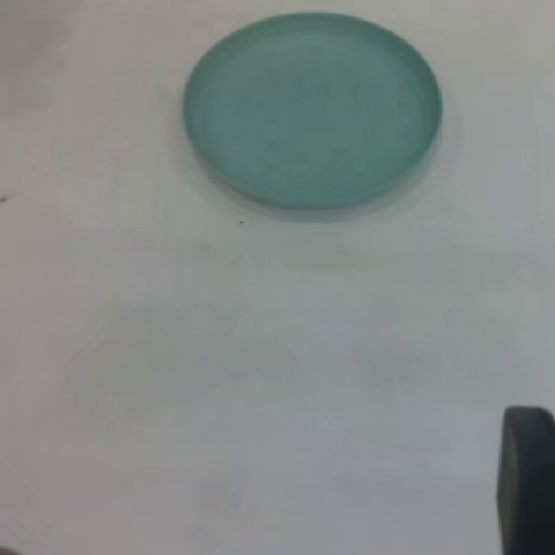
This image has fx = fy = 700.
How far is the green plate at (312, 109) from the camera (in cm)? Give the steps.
Actual size ≈ 20.6 cm
Opposite edges: (184, 110), (441, 110)
Size in pixels = 441 - 184 = 257 px
Distance = focal length · actual size / size in pixels = 700 · 20.6 / 257 = 56.1 cm
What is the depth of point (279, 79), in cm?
59.4
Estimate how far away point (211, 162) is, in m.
0.540
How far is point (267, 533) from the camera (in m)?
0.412
